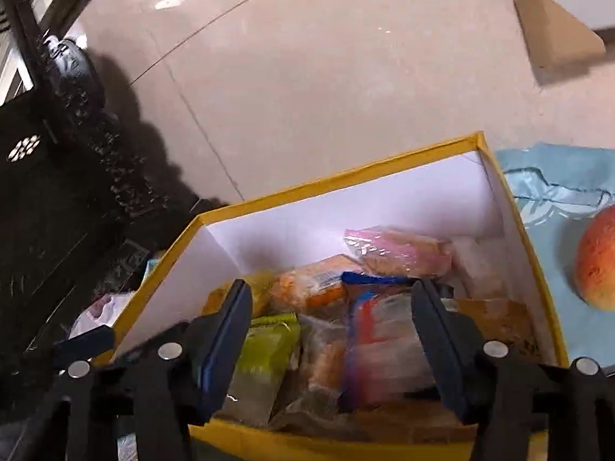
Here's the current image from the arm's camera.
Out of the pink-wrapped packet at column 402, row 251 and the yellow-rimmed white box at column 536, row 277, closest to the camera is the yellow-rimmed white box.
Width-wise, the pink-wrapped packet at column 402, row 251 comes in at 3.4 centimetres.
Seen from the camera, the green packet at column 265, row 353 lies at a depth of 21.5 centimetres.
